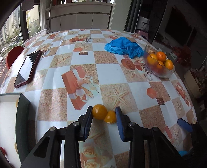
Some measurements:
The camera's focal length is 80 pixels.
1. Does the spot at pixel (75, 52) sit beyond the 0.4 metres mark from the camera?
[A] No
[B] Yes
[A] No
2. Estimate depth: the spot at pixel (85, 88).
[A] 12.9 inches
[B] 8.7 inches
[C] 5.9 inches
[C] 5.9 inches
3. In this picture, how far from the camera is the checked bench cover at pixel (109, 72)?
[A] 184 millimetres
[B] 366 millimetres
[A] 184 millimetres
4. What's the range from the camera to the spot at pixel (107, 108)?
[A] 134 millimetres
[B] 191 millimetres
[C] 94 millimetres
[A] 134 millimetres
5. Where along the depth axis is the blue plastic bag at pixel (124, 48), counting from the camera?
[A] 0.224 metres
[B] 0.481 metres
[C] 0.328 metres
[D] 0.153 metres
[A] 0.224 metres
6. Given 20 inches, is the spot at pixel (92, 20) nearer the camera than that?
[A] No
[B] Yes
[A] No
